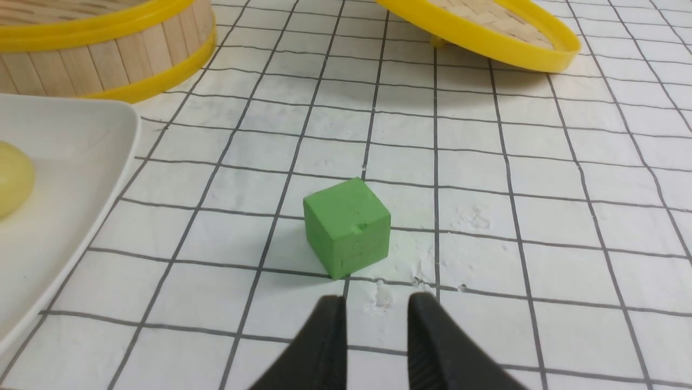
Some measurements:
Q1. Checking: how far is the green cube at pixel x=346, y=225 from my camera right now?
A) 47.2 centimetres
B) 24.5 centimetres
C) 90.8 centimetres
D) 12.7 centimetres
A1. B)

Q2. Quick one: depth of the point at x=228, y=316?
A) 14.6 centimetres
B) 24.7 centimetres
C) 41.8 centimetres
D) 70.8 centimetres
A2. B)

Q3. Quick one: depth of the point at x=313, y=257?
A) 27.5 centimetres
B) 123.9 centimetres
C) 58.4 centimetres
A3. A)

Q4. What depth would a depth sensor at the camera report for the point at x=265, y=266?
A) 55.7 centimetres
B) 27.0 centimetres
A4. B)

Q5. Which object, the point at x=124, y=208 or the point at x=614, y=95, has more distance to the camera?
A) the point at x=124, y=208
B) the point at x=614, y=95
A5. B)

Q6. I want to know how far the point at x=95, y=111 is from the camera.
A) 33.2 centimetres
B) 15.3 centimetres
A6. A)

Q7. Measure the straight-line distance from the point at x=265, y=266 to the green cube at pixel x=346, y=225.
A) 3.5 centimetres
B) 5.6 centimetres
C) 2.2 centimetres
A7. B)

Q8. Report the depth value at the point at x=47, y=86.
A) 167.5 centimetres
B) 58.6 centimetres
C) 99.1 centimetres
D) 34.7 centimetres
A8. D)

